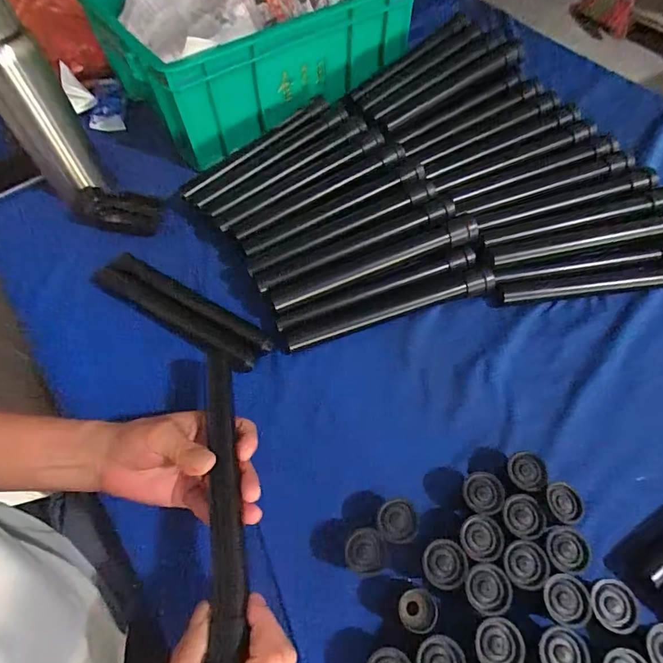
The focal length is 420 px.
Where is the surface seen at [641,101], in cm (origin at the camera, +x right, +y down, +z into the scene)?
(49.2, -36.5, 65.8)

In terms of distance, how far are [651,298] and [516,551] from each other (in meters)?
0.341

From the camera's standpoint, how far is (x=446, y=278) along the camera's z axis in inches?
18.94

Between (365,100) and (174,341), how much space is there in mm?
413

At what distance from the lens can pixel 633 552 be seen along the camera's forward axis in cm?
33.5

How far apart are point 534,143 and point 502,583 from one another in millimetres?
526

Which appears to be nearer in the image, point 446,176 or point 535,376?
point 535,376

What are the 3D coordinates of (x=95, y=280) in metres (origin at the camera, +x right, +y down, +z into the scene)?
(-0.274, -0.058, 0.506)

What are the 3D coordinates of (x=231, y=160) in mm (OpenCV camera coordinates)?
(-130, -223, 564)

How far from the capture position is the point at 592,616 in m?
0.300

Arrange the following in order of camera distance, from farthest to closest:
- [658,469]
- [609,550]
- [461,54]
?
[461,54] → [658,469] → [609,550]

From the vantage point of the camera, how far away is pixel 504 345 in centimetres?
45.8

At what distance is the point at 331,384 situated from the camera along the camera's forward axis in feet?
1.447

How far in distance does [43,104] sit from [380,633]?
629 mm

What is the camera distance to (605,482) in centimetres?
37.9

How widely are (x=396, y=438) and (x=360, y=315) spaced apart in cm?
13.8

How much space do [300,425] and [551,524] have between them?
240mm

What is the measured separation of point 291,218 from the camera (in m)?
0.509

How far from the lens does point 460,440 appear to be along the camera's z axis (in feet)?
1.337

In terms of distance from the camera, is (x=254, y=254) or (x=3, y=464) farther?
(x=254, y=254)

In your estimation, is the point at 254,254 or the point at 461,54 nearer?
the point at 254,254

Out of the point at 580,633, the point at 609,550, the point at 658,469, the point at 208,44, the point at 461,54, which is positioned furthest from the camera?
the point at 461,54

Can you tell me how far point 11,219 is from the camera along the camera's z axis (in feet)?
1.837
